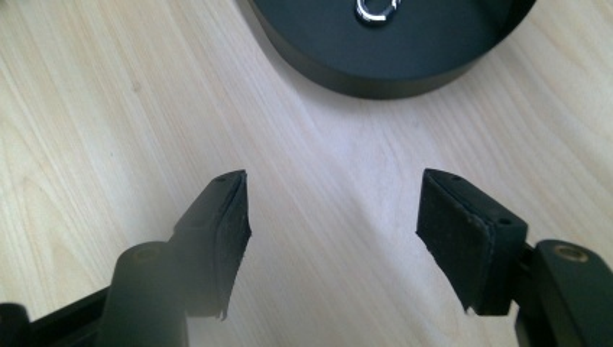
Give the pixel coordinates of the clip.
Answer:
[375, 9]

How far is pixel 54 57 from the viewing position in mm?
187

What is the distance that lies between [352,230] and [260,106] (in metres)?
0.086

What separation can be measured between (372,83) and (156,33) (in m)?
0.131

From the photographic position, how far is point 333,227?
170mm

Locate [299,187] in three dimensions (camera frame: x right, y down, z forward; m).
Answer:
(-0.003, 0.008, 0.173)

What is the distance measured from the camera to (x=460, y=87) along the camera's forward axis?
0.176m

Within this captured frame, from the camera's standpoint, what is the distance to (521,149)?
0.562ft

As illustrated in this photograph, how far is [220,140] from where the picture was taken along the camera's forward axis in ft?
0.580

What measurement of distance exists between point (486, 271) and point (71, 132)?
0.699ft

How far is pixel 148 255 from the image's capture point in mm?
67

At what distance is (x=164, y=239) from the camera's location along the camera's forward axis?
17.3 centimetres

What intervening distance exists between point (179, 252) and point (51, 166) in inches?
6.42

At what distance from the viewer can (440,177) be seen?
0.309ft

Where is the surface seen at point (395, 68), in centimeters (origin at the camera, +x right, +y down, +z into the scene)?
(5.0, -5.9, 17.6)
